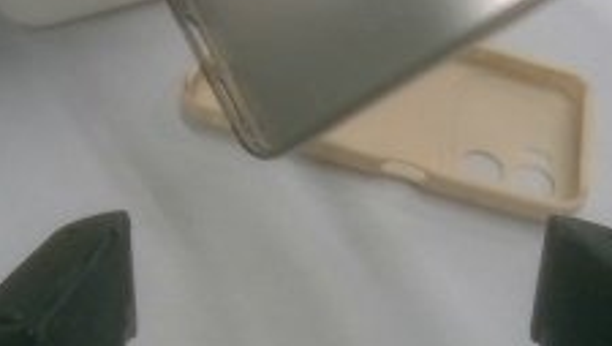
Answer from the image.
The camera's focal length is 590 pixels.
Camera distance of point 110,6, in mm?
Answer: 275
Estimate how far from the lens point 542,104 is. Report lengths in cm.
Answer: 26.5
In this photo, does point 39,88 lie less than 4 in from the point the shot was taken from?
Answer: nope
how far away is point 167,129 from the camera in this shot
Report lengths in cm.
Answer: 24.1
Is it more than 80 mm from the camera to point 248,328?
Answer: yep
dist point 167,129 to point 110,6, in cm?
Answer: 7.6
